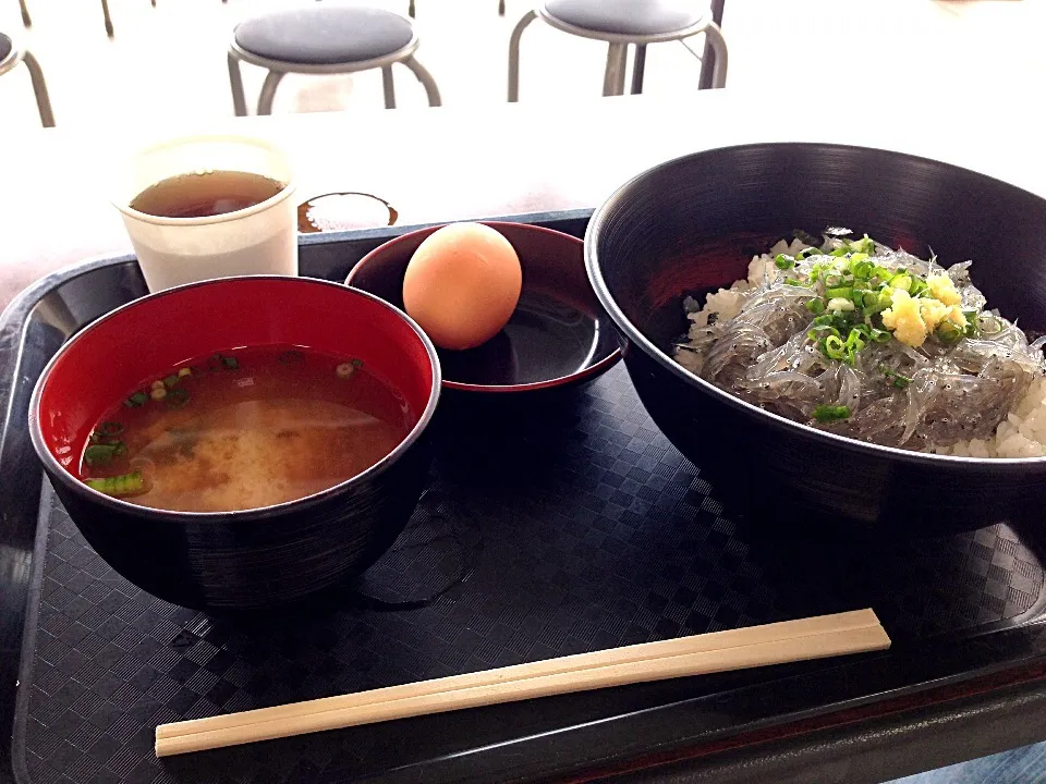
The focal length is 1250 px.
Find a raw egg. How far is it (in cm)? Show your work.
Position in the image: (462, 284)
Edges: (438, 345), (486, 225)
Apparent span = √((486 − 438)² + (345 − 225)²) = 129 px
Actual span ≈ 4.6 cm
Depth = focal length × actual span / apparent span = 1250 × 4.6 / 129 = 44.6 cm
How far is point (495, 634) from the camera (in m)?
0.369
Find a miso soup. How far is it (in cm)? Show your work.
Position in the image: (246, 431)
Edges: (83, 457), (406, 405)
Apparent span = √((406 − 83)² + (457 − 405)²) = 327 px
Actual span ≈ 10.1 cm
Depth = focal length × actual span / apparent span = 1250 × 10.1 / 327 = 38.6 cm
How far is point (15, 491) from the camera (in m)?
0.395
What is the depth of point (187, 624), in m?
0.366
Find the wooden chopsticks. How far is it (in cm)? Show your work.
Position in the image: (537, 681)
Edges: (156, 740), (880, 626)
Apparent span = √((880 − 156)² + (740 − 626)²) = 733 px
Actual span ≈ 20.7 cm
Depth = focal length × actual span / apparent span = 1250 × 20.7 / 733 = 35.3 cm
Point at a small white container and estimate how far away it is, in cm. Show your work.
Position in the image: (220, 232)
Edges: (116, 206), (296, 219)
Apparent span = √((296 − 116)² + (219 − 206)²) = 180 px
Actual span ≈ 6.4 cm
Depth = focal length × actual span / apparent span = 1250 × 6.4 / 180 = 44.4 cm
